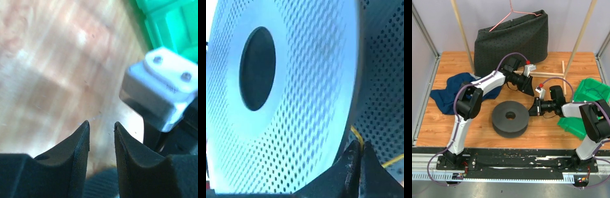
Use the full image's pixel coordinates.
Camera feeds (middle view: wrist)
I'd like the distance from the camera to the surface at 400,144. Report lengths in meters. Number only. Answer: 0.170
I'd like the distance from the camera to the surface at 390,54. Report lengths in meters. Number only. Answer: 0.178
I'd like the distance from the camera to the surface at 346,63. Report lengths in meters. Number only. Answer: 0.129
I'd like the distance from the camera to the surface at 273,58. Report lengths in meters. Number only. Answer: 0.180
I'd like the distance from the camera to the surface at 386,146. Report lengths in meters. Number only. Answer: 0.177
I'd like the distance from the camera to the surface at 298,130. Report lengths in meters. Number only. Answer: 0.153
